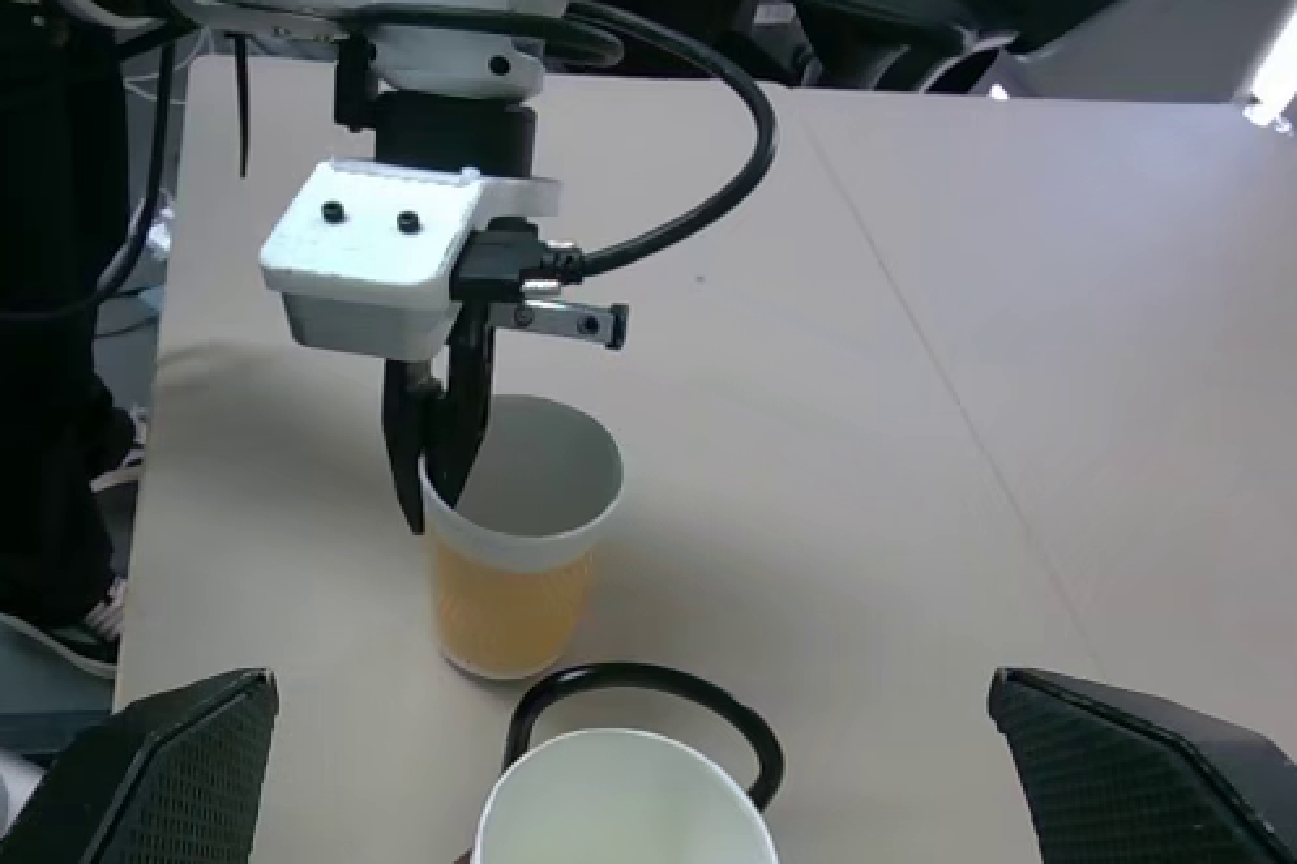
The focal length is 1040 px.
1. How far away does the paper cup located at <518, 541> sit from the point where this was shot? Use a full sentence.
The distance between the lens and the paper cup located at <518, 541> is 321 millimeters.
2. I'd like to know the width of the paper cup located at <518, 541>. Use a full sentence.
In reality, the paper cup located at <518, 541> is 60 millimeters wide.
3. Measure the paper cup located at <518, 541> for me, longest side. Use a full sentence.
The estimate for the length of the paper cup located at <518, 541> is 104 millimeters.
